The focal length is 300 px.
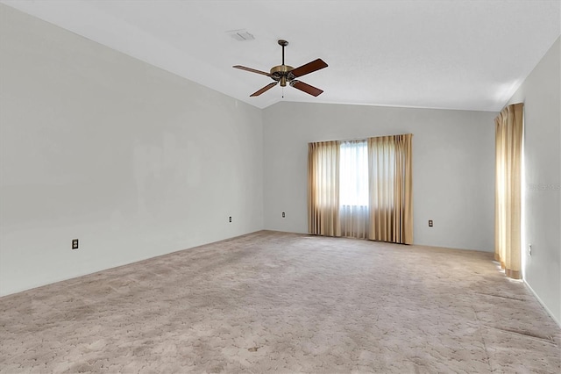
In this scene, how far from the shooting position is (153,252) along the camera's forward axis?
15.4 ft

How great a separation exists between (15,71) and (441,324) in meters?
4.86

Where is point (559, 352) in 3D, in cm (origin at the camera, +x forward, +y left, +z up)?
(203, -190, -113)

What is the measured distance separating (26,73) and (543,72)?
5304 millimetres

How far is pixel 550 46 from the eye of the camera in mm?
2592

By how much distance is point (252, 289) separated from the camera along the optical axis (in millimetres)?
3295

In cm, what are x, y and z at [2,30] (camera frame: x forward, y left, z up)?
(311, 291, 163)

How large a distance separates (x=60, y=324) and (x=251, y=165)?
16.0ft

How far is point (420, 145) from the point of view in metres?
5.59

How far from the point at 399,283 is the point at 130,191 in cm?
383

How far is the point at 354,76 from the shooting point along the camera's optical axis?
4266 millimetres

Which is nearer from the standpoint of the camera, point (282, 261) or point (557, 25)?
point (557, 25)

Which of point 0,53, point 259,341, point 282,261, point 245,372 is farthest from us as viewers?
point 282,261

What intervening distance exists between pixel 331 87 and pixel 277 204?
10.3 ft

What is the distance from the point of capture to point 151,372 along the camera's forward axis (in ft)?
5.99

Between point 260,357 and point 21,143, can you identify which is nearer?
point 260,357

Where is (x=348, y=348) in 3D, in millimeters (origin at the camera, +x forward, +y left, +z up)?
(2096, -478, -1138)

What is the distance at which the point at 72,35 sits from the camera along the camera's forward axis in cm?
370

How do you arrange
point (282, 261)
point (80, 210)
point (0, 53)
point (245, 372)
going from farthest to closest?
point (282, 261), point (80, 210), point (0, 53), point (245, 372)

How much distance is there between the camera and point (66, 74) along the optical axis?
12.0ft

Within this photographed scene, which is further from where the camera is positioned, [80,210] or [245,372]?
[80,210]

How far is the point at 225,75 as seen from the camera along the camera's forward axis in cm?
523

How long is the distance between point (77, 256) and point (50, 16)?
283 centimetres
